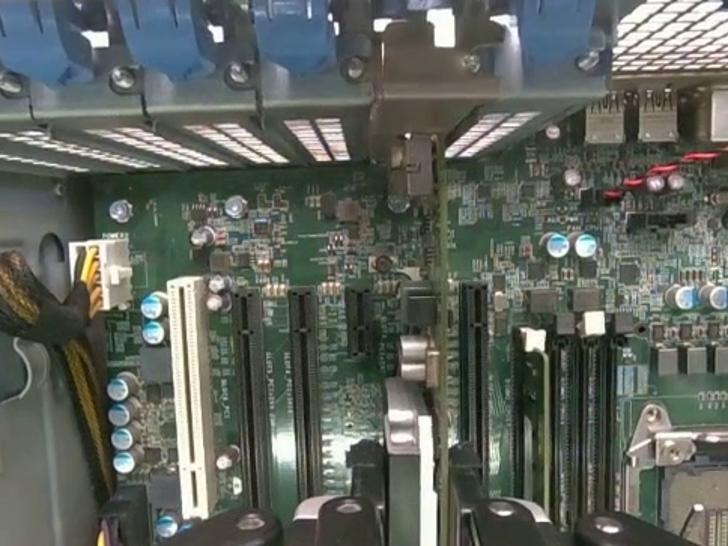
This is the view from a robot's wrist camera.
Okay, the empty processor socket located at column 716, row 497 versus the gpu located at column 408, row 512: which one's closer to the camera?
gpu
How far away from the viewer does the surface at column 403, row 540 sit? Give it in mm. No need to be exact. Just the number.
139
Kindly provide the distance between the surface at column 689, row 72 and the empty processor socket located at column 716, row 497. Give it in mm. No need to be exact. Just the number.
156
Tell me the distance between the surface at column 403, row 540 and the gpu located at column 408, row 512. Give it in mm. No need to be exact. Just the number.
7
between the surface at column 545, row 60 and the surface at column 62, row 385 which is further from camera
surface at column 62, row 385
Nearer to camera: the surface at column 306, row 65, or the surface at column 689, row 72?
surface at column 306, row 65
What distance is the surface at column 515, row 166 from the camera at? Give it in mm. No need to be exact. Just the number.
213
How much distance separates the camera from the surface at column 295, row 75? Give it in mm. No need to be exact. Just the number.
103
